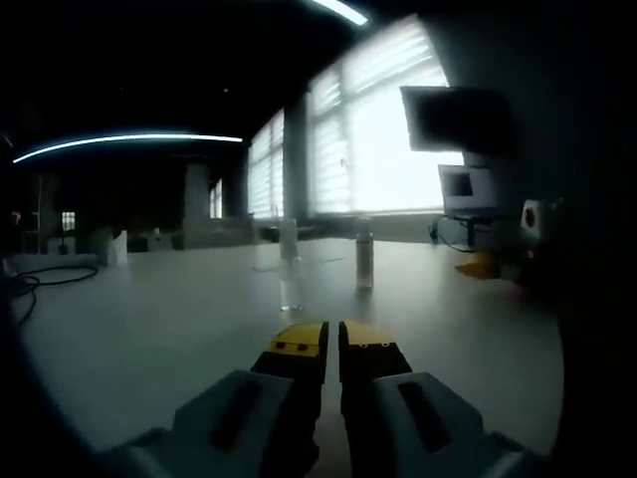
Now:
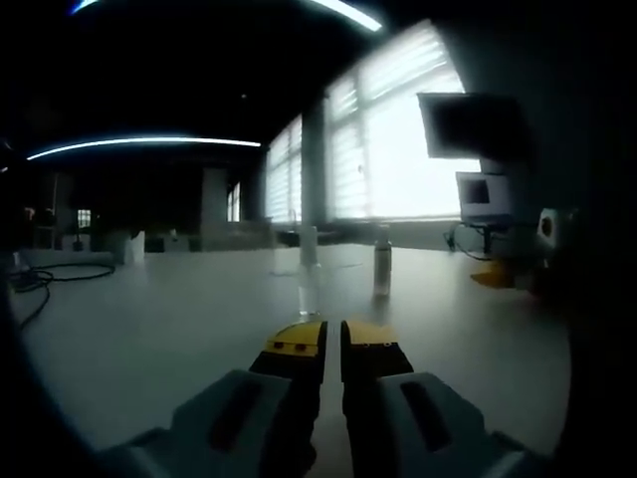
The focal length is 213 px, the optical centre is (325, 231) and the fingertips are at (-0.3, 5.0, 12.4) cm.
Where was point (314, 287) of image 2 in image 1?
[295, 280]
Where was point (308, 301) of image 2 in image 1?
[289, 294]
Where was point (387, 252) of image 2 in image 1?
[369, 245]
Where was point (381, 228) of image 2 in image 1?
[362, 221]
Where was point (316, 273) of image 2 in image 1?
[296, 266]
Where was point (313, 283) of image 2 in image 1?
[294, 277]
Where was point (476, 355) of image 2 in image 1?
[463, 347]
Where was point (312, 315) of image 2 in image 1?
[293, 310]
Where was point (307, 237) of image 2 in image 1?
[287, 231]
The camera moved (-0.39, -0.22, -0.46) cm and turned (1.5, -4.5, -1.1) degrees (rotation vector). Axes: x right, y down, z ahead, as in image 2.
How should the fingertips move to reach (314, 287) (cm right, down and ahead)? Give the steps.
Same point in image 1: (295, 280)
Lens distortion: small
With the camera's turn undone = (295, 280) rotated by (-1.5, 4.5, 1.1) degrees = (311, 285)
Parallax in x = 311 - 314 = -3 px, too small to triangulate
Depth by eye ≈ 28.0 cm
Right of the camera ≈ -1.5 cm
Down from the camera ≈ 7.6 cm
From the fingertips = (right, down, depth) - fingertips = (-1.5, 7.6, 28.0) - (-0.3, 5.0, 12.4) = (-1.2, 2.6, 15.6) cm
Would closing now pinch that exact spot? no
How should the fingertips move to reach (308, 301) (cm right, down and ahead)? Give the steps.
Same point in image 1: (289, 294)
Lens distortion: small
With the camera's turn undone = (289, 294) rotated by (-1.5, 4.5, 1.1) degrees = (305, 299)
Parallax in x = 305 - 308 = -3 px, too small to triangulate
Depth by eye ≈ 27.9 cm
Right of the camera ≈ -2.3 cm
Down from the camera ≈ 9.6 cm
From the fingertips = (right, down, depth) - fingertips = (-2.3, 9.6, 27.9) - (-0.3, 5.0, 12.4) = (-2.0, 4.6, 15.5) cm
Would closing now pinch that exact spot? no
